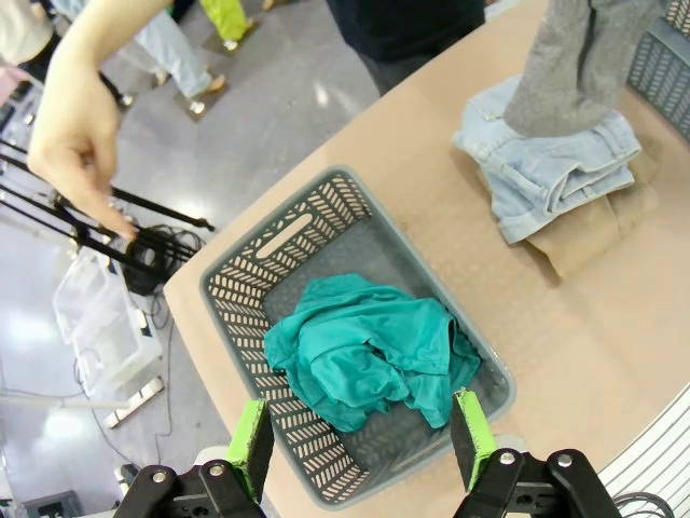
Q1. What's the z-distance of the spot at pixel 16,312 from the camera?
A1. It's about 91 inches away.

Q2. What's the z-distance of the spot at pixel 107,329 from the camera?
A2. It's about 71 inches away.

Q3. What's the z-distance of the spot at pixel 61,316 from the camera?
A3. It's about 72 inches away.

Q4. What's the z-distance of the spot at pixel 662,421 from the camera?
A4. It's about 13 inches away.

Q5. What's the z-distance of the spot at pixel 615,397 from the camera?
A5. It's about 14 inches away.

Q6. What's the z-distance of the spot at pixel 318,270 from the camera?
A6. It's about 21 inches away.

